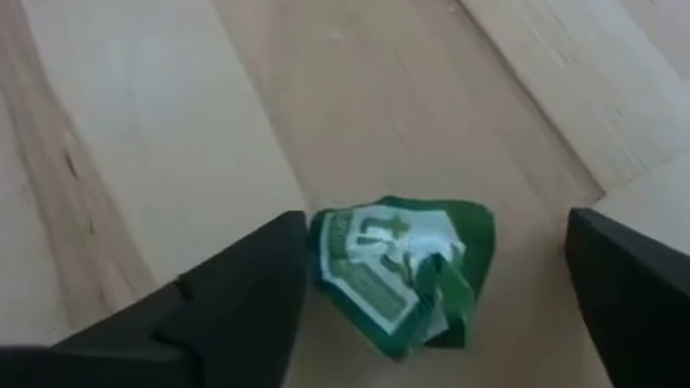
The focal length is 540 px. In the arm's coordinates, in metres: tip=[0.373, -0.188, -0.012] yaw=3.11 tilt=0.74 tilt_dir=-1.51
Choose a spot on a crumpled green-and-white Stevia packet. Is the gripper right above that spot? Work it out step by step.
Crumpled green-and-white Stevia packet: at (402, 271)
Going straight down, the gripper lands at: (451, 241)
Error right in the image: about -0.008 m
Error up in the image: about -0.008 m
Image right, in the arm's axes = (cos(yaw), sin(yaw)) = (cos(3.11), sin(3.11)) = (-1.000, 0.032)
Image up, in the arm's axes = (-sin(yaw), cos(yaw)) = (-0.032, -1.000)
Move = error right * image right + error up * image up = -0.008 * (-1.000, 0.032) + (-0.008) * (-0.032, -1.000) = (0.008, 0.008) m
New position = tip + move = (0.373, -0.188) + (0.008, 0.008) = (0.381, -0.180) m
Distance to move = sqrt(0.008^2 + 0.008^2) = 0.011 m
Lined up (within 0.02 m)? 0.011 < 0.02, so yes
